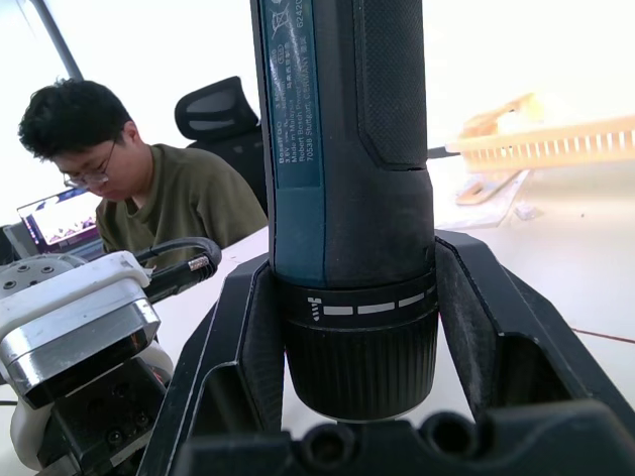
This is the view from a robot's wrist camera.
What's the distance to the spot at pixel (290,287) from the camera position?
a: 4.1 cm
b: 8.4 cm
c: 35.6 cm
d: 17.3 cm
Answer:
b: 8.4 cm
Checking: how far is the spot at pixel (469,322) from my camera right now?
a: 3.3 cm
b: 9.9 cm
c: 6.9 cm
d: 4.8 cm
Answer:
c: 6.9 cm
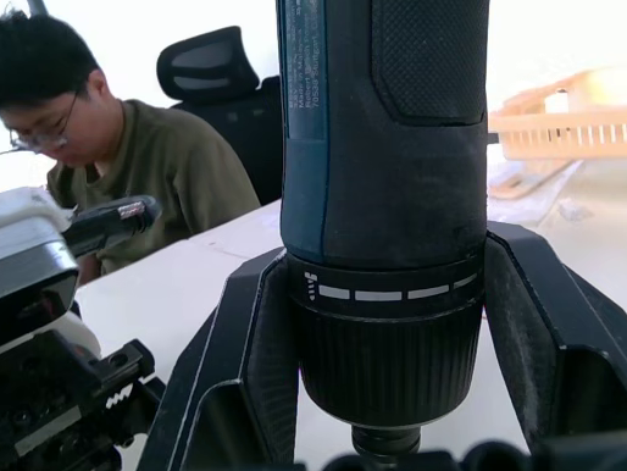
What's the distance to the spot at pixel (616,331) from the camera position?
a: 1.3 cm
b: 2.8 cm
c: 0.6 cm
d: 6.0 cm
Answer:
d: 6.0 cm
Checking: how far is the spot at pixel (366,322) from my camera right now?
a: 3.8 cm
b: 11.5 cm
c: 7.9 cm
d: 5.5 cm
Answer:
c: 7.9 cm
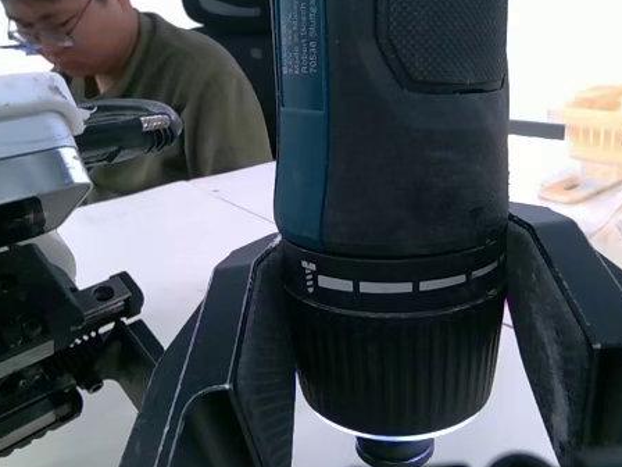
What's the distance to the spot at pixel (160,380) from the camera position?
a: 3.6 cm
b: 6.6 cm
c: 12.1 cm
Answer:
b: 6.6 cm
Checking: how far is the spot at pixel (247,427) from my camera right now?
a: 41.6 cm
b: 6.4 cm
c: 22.3 cm
d: 11.9 cm
Answer:
b: 6.4 cm
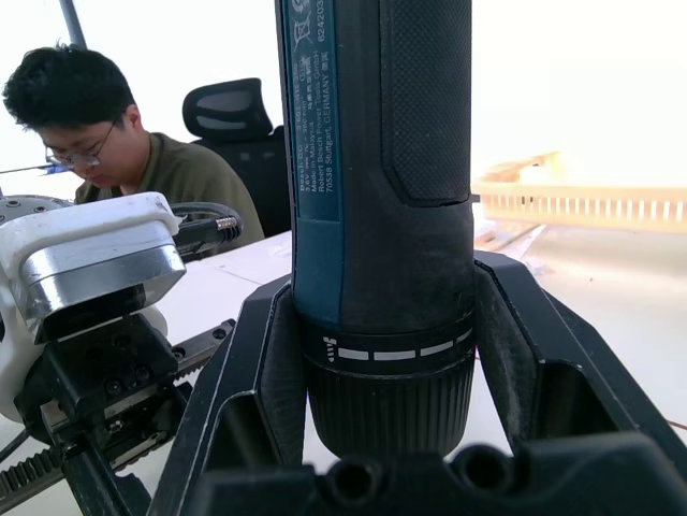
What's the distance to the spot at pixel (513,274) from the camera position?
a: 16.0 cm
b: 7.9 cm
c: 3.9 cm
Answer:
b: 7.9 cm
Checking: how far is the spot at pixel (137,354) from my camera right now?
a: 13.8 cm
b: 24.5 cm
Answer:
a: 13.8 cm
